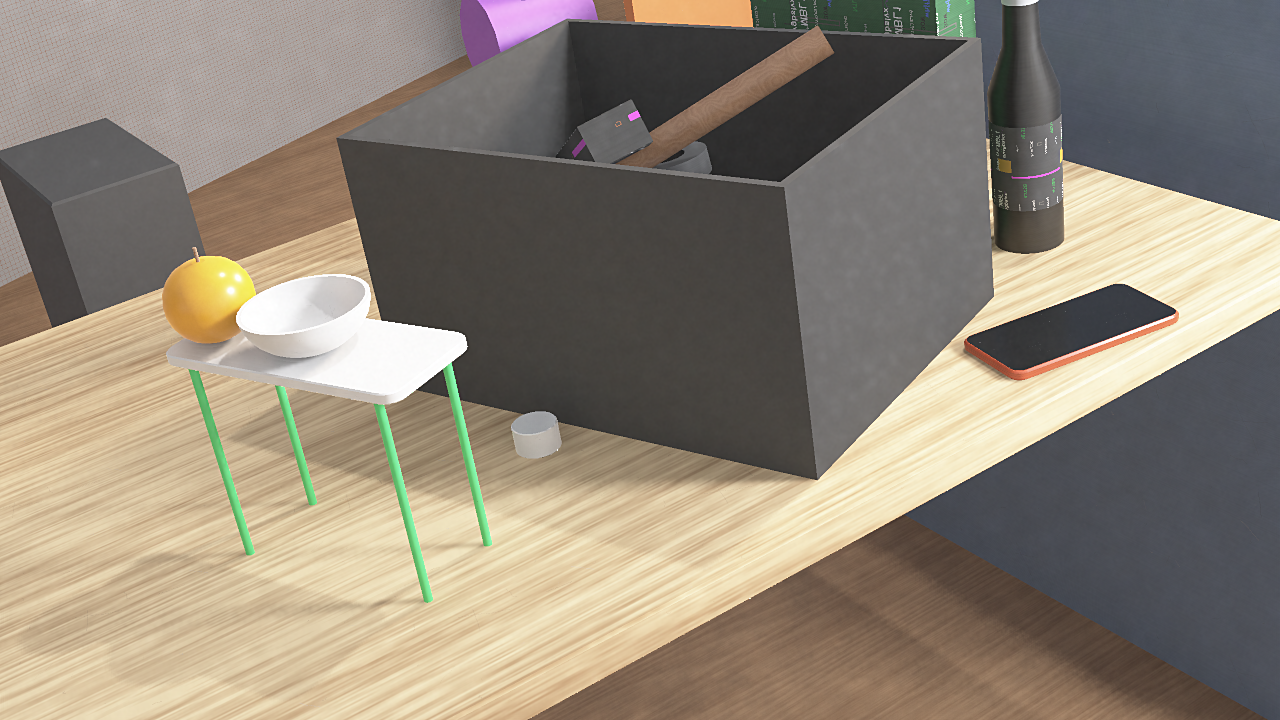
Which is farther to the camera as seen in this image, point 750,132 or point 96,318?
point 96,318

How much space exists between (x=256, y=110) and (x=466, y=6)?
8.537ft

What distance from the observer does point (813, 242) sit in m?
1.062

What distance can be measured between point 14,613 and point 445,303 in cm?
38.5

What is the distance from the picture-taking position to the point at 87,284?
7.899 feet

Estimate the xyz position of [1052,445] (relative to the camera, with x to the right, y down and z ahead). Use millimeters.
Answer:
(485, 100, 1893)

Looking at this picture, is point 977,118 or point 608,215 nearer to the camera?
point 608,215

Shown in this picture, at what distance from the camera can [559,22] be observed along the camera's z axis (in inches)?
56.80

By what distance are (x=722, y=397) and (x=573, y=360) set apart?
0.431ft

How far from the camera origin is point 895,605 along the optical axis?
2.037m

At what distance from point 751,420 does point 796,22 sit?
0.431 m

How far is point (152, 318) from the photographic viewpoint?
154.7 cm

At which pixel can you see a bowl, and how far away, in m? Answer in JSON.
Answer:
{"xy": [305, 312], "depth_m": 1.076}

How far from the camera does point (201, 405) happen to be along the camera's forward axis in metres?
1.086

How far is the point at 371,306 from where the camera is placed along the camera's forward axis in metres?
1.496

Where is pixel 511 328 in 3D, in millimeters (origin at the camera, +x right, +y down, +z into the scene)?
(-98, -24, 1229)

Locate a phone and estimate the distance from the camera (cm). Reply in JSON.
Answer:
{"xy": [1070, 331], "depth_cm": 123.9}

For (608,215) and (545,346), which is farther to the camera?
(545,346)

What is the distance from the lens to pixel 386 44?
429.4 cm
